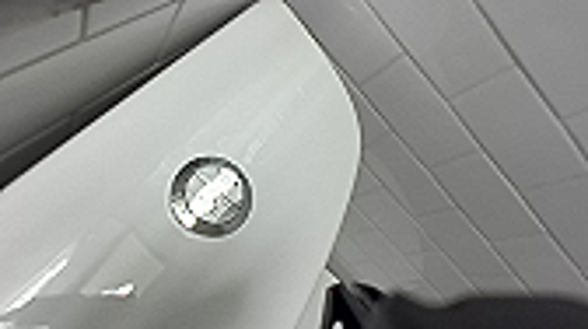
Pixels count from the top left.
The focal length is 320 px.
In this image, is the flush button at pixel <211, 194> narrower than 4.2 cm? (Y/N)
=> N
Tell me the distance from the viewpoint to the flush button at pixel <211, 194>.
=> 9.1 in
